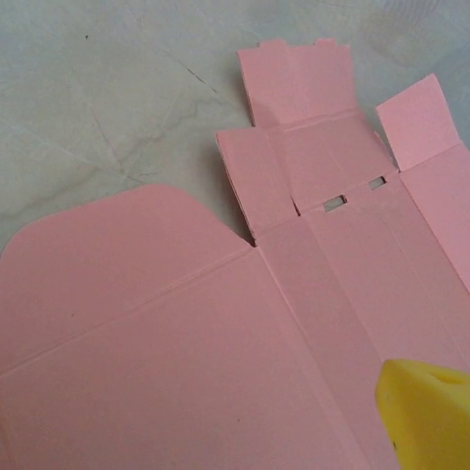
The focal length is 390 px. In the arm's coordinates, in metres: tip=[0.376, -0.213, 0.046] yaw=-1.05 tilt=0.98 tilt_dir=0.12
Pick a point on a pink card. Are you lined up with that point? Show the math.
Pink card: at (159, 342)
Spot straight below the gripper: (134, 387)
Error right in the image ≈ 0.008 m
Error up in the image ≈ 0.014 m
Image right, in the arm's axes = (cos(yaw), sin(yaw)) = (cos(-1.05), sin(-1.05)) = (0.498, -0.867)
Image up, in the arm's axes = (-sin(yaw), cos(yaw)) = (0.867, 0.498)
Move = error right × image right + error up × image up = 0.008 × (0.498, -0.867) + 0.014 × (0.867, 0.498) = (0.016, 0.000) m
New position = tip + move = (0.376, -0.213) + (0.016, 0.000) = (0.392, -0.213) m
Length of the move = √(0.016² + 0.000²) = 0.016 m
Lined up (within 0.02 m)? 0.016 < 0.02, so yes
